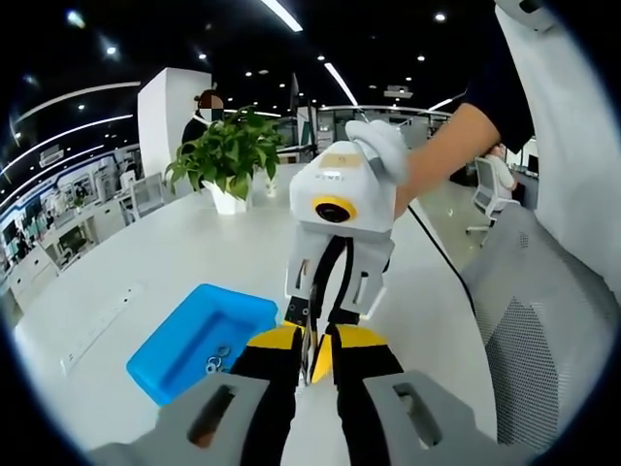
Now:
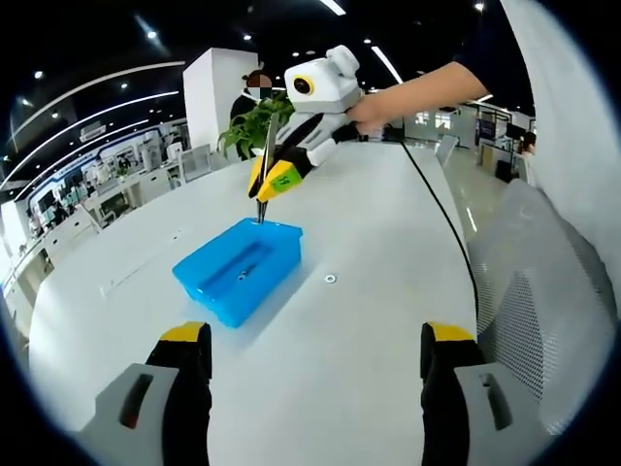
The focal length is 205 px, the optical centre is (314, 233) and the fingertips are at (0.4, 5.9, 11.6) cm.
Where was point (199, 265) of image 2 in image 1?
[156, 354]
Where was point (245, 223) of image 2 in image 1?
[202, 290]
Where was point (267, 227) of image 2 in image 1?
[232, 296]
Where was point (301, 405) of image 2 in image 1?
out of view
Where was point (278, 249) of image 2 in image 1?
[251, 326]
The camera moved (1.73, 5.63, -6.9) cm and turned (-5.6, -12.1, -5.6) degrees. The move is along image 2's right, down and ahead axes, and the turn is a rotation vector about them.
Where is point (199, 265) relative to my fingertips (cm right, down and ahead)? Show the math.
Match in image 1: (156, 354)
Lens distortion: too large to triangulate
Depth: about 26.9 cm
Right of the camera: about -17.1 cm
Down from the camera: about 4.8 cm
Offset = (right, down, depth) - fingertips = (-17.1, 4.8, 26.9) - (0.4, 5.9, 11.6) = (-17.5, -1.1, 15.3) cm
If I closed now, would that point be between the fingertips? no
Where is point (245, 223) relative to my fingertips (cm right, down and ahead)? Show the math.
Match in image 1: (202, 290)
Lens distortion: too large to triangulate
Depth: about 33.9 cm
Right of the camera: about -11.9 cm
Down from the camera: about -1.7 cm
Offset = (right, down, depth) - fingertips = (-11.9, -1.7, 33.9) - (0.4, 5.9, 11.6) = (-12.3, -7.6, 22.3) cm
If I closed now, would that point be between the fingertips? no
